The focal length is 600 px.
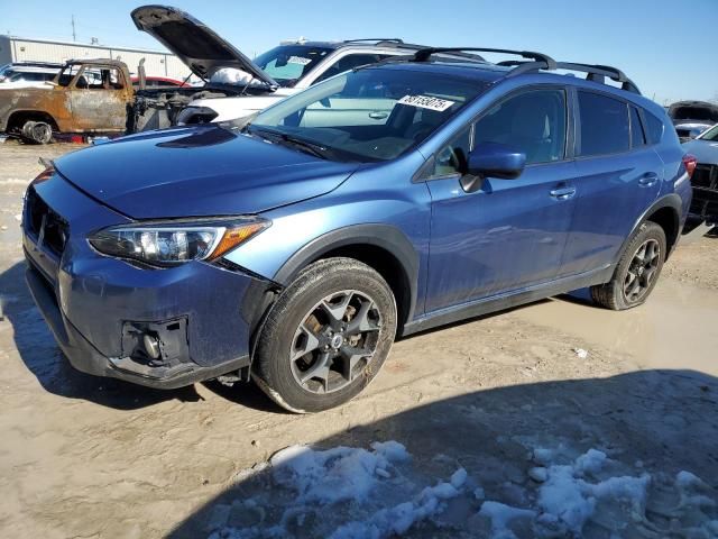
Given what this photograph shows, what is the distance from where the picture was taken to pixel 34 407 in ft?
9.69

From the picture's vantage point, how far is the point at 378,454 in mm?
2736

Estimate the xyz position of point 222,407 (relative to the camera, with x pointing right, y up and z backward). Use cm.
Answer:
(-70, -71, -308)

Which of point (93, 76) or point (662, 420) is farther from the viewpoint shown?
point (93, 76)

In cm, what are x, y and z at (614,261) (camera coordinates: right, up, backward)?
(191, 6, -447)

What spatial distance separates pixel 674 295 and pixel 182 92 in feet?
20.8

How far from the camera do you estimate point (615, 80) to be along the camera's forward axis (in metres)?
4.56

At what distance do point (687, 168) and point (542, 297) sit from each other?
1.92 meters

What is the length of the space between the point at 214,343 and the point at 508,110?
218 centimetres

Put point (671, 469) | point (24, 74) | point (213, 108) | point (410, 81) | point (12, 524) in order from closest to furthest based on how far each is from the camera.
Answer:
point (12, 524) → point (671, 469) → point (410, 81) → point (213, 108) → point (24, 74)

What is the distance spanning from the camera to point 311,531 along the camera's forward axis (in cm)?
227

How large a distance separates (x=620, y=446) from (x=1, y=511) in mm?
2774

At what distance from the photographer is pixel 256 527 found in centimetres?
227

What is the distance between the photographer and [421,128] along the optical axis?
3.28 m

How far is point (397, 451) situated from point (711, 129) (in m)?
8.65

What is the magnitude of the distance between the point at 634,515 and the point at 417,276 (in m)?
1.45

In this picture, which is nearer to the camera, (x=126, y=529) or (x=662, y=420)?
(x=126, y=529)

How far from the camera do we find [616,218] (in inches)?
166

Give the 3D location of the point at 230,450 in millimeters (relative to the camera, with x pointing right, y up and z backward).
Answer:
(-587, -828, -2730)

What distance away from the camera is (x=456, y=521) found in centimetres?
239

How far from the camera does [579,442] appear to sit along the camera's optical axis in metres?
2.99

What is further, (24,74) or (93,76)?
(24,74)

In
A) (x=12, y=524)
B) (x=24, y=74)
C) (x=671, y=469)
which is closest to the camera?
(x=12, y=524)
